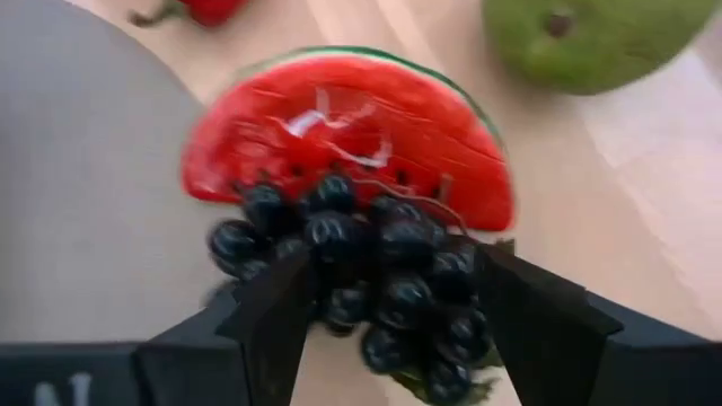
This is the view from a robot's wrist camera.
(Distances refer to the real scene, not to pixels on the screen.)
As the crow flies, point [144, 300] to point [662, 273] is 25.0 centimetres.
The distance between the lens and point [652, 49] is 13.3 centimetres.
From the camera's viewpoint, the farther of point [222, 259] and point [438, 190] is point [438, 190].
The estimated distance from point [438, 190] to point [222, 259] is 9.5 centimetres.
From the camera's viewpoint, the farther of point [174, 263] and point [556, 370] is point [174, 263].
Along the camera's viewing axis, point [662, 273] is 17.3 centimetres out.
